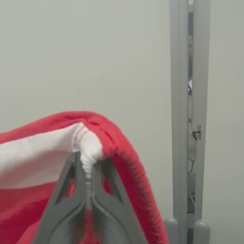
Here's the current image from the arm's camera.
Input: Is the spot at column 126, row 46 less than 60 inches from the camera?
Output: Yes.
Input: Say whether the spot at column 225, row 84 is located less than 40 inches from the camera that shot this.
Output: Yes.
Input: How far does the camera sit from the spot at column 228, row 1?
Output: Maybe 23.2 inches.
Input: Out of the spot at column 131, row 39 and the spot at column 18, row 37, which is closer in?
Output: Closer: the spot at column 131, row 39
